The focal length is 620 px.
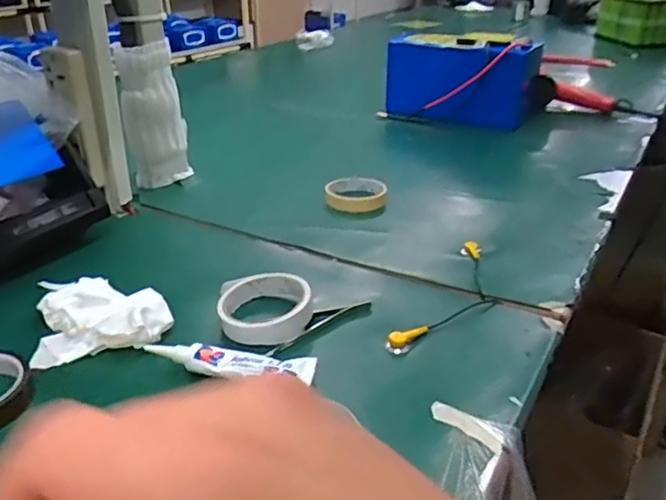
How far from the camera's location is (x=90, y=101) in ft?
2.384

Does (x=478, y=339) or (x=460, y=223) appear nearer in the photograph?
(x=478, y=339)

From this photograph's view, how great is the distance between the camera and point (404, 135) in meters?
1.182

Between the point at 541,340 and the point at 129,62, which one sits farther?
the point at 129,62

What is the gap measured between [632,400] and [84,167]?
1015mm

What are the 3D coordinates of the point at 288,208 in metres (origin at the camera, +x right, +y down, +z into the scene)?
(-0.147, -0.136, 2.036)

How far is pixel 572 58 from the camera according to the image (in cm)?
189.0

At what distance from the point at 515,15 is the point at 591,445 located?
5.250 ft

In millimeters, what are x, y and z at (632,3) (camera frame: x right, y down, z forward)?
(741, -609, 1524)

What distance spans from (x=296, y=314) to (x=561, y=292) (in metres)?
0.271

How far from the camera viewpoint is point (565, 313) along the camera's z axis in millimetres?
585

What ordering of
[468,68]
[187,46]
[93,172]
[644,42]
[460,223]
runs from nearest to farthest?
1. [93,172]
2. [460,223]
3. [468,68]
4. [644,42]
5. [187,46]

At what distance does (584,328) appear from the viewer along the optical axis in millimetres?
1134

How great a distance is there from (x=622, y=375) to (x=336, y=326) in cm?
77.4

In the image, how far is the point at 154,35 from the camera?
79.8cm

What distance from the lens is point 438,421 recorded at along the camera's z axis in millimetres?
472

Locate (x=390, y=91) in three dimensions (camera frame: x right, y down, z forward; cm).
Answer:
(10.8, -29.7, 115.8)

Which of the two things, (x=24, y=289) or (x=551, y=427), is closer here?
(x=24, y=289)

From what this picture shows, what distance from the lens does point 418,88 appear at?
3.589 ft

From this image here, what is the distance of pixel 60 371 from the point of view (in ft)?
1.787

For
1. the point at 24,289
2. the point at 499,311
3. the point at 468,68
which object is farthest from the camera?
the point at 468,68

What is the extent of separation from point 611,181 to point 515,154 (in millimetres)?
217

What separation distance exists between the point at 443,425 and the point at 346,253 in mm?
303
